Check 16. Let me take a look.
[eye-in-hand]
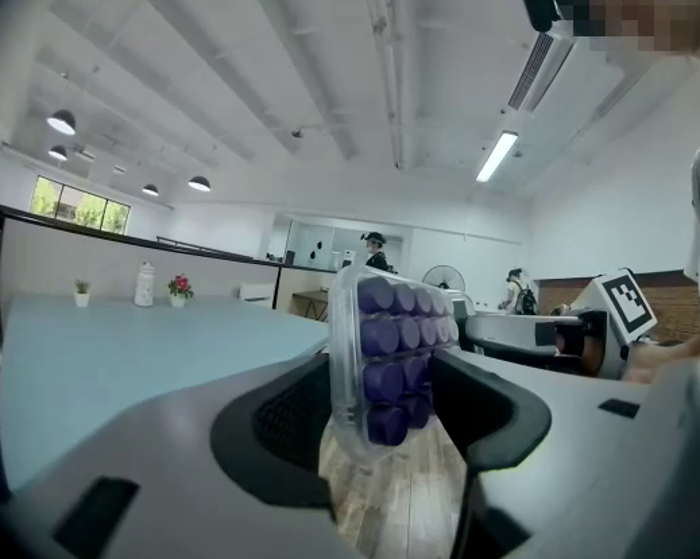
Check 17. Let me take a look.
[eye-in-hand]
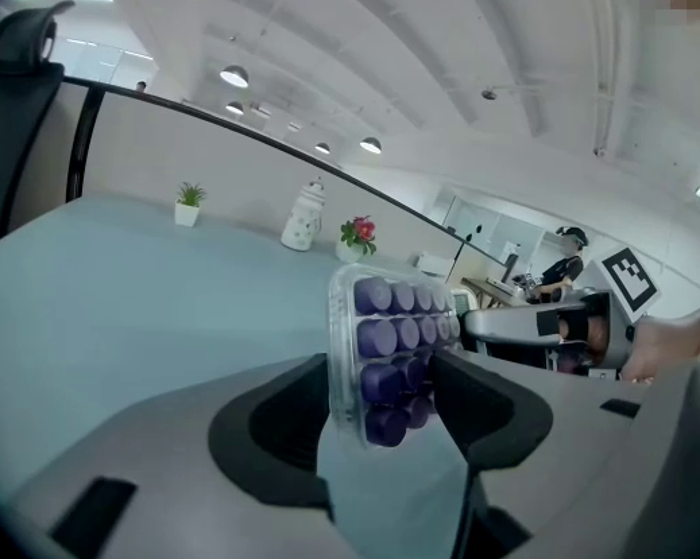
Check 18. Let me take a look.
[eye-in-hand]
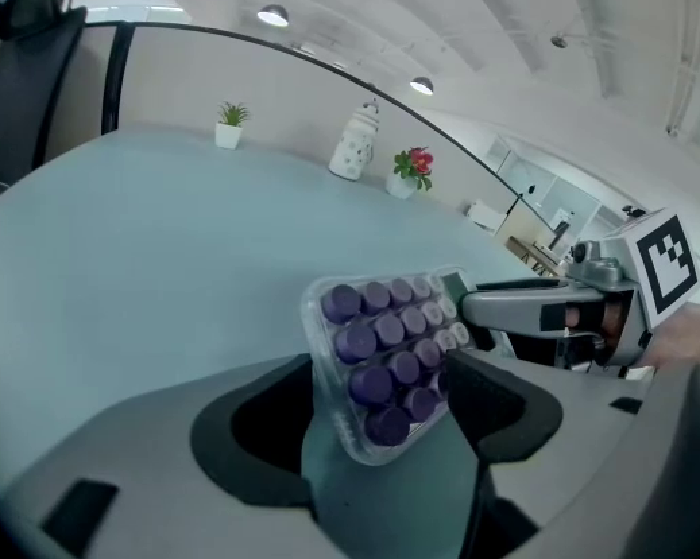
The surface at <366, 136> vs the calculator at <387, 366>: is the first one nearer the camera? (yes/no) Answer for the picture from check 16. No.
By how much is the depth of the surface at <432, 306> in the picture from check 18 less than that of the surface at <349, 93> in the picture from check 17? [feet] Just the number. 10.9
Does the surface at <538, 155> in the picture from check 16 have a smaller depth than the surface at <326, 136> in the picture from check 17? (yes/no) Yes.
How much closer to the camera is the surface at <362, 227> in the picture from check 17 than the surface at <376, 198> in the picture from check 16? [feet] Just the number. 11.0
